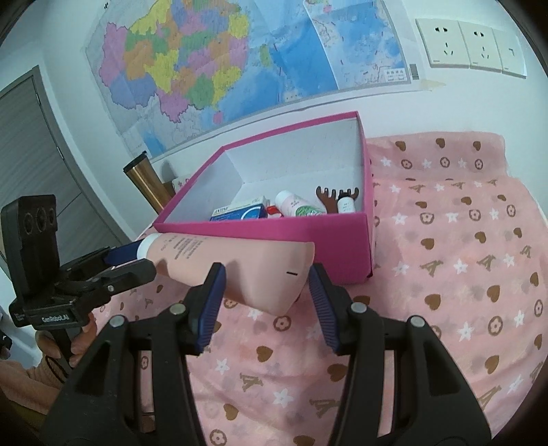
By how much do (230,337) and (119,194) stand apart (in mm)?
1202

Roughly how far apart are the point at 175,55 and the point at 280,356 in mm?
591

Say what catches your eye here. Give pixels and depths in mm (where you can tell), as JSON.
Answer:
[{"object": "white cap", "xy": [147, 247], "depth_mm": 181}, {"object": "magenta box", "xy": [274, 237]}, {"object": "small white bottle", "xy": [346, 206], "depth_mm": 257}, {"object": "blue-and-white carton", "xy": [240, 211], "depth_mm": 360}, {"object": "white-pink bottle", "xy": [298, 206], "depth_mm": 275}, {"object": "copper tumbler", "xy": [147, 185], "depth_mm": 528}]

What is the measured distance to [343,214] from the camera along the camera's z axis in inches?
5.79

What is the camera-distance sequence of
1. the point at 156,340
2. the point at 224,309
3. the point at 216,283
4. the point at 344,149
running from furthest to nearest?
the point at 344,149 > the point at 224,309 > the point at 216,283 > the point at 156,340

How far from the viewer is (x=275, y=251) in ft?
0.432

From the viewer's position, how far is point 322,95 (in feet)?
1.057

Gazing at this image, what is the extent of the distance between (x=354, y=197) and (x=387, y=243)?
0.089 meters

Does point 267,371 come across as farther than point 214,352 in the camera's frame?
No

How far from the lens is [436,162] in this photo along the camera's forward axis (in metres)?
0.269

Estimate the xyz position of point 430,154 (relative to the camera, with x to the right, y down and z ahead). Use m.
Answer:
(0.284, -0.105, 0.270)

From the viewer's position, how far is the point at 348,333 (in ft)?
0.213

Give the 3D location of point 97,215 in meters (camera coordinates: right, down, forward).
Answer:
(-1.170, 0.004, 1.127)

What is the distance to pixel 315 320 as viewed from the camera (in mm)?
194

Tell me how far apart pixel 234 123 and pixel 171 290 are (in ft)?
1.196

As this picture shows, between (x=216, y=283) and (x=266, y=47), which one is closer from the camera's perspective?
(x=216, y=283)

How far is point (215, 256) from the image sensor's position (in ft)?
0.466

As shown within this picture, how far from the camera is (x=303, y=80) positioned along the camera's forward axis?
1.036ft
